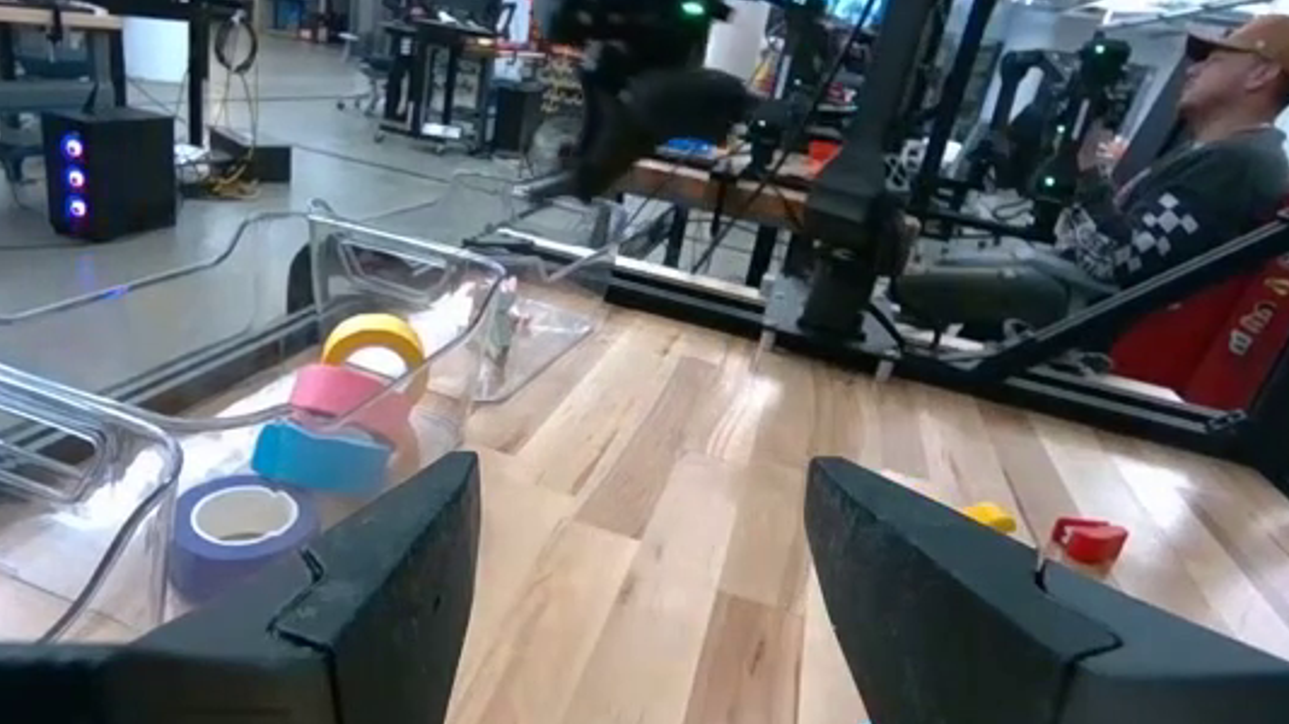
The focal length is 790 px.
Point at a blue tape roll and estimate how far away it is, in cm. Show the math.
Position in the image: (312, 459)
Opposite edges: (256, 448), (387, 468)
Apparent size = √((387 − 256)² + (468 − 448)²) = 133 px
Actual size ≈ 6.2 cm
Distance = focal length × actual size ÷ apparent size = 790 × 6.2 ÷ 133 = 36.8 cm
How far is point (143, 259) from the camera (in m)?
3.244
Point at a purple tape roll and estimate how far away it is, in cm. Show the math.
Position in the image: (247, 520)
Opposite edges: (170, 558), (303, 491)
Apparent size = √((303 − 170)² + (558 − 491)²) = 149 px
Actual size ≈ 6.0 cm
Distance = focal length × actual size ÷ apparent size = 790 × 6.0 ÷ 149 = 31.8 cm
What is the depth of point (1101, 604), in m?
0.066
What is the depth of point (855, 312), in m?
0.730
